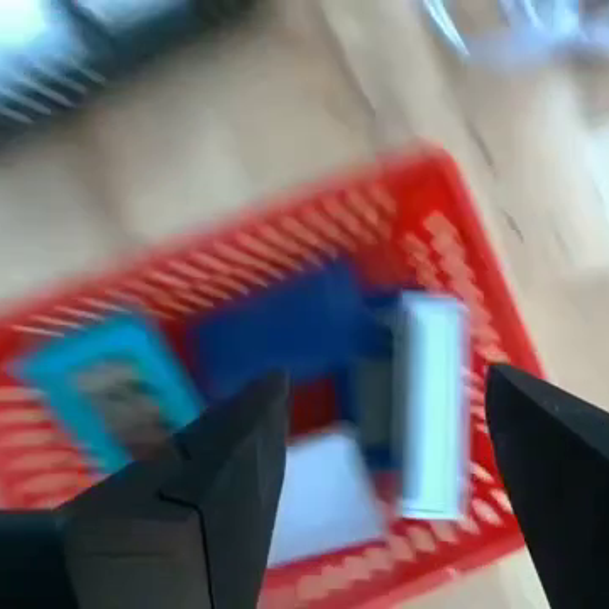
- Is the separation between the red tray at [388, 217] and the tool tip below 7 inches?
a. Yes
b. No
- a
